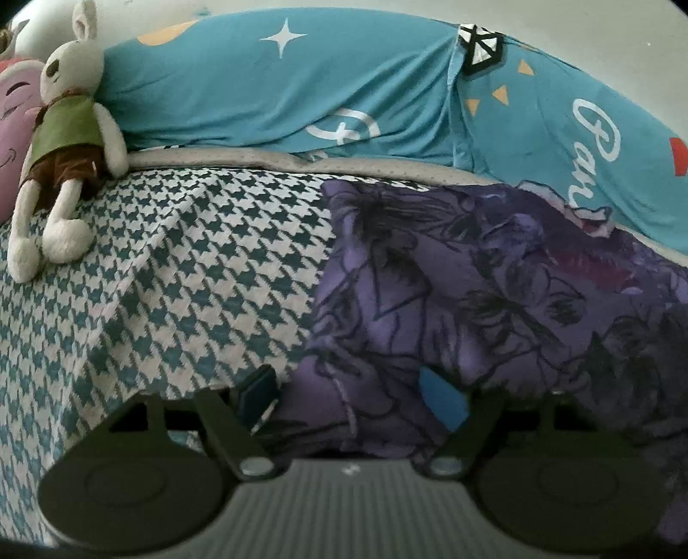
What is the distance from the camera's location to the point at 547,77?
242 mm

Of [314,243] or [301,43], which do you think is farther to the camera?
[301,43]

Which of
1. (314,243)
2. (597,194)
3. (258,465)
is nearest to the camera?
(258,465)

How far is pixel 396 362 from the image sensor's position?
151 mm

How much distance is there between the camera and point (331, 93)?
287 mm

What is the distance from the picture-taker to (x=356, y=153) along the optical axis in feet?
1.046

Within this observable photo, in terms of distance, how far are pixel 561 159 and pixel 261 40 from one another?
1.201 feet

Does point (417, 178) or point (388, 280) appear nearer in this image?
point (388, 280)

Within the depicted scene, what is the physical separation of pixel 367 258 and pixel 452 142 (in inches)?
8.42

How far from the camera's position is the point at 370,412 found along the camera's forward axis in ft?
0.444

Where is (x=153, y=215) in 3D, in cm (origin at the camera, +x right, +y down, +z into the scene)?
(-18.3, -7.5, 24.9)

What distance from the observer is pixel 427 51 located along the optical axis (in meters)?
0.251

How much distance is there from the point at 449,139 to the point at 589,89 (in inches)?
7.99

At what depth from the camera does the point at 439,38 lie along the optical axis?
246 mm

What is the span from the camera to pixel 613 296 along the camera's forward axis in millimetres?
192

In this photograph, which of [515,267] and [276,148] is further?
[276,148]

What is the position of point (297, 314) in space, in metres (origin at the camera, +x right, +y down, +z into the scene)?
(-0.033, 0.011, 0.194)

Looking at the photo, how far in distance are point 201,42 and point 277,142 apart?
17.7 cm

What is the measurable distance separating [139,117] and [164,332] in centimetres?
33.5

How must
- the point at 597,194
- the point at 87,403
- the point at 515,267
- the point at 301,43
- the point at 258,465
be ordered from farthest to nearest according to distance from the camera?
the point at 597,194
the point at 301,43
the point at 515,267
the point at 87,403
the point at 258,465

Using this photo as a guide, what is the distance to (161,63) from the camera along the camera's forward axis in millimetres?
271

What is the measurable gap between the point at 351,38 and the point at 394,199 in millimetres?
206

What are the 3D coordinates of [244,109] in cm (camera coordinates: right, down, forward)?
(-12.1, -21.1, 30.4)
